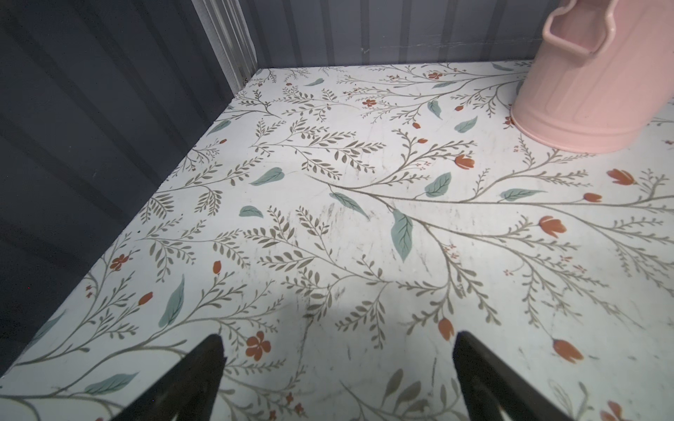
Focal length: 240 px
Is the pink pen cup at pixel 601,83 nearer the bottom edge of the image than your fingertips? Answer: no
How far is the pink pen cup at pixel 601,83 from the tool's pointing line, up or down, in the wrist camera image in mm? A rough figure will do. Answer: 88 millimeters up
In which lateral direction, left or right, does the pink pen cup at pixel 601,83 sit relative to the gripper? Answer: right
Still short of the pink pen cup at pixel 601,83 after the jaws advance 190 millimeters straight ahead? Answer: no
